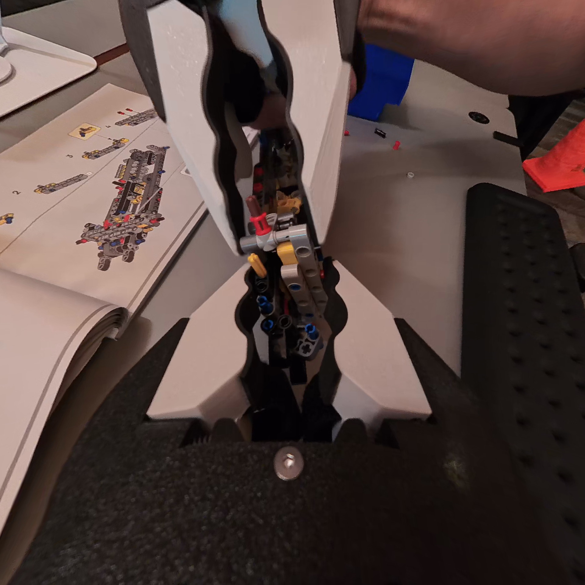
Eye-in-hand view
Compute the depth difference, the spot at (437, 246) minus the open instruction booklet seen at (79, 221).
Estimated 5.0 centimeters.
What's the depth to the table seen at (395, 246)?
The depth is 24.3 centimeters.
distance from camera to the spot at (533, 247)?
I'd say 24.0 centimeters.
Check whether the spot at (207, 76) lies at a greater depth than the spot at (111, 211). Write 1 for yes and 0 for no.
0
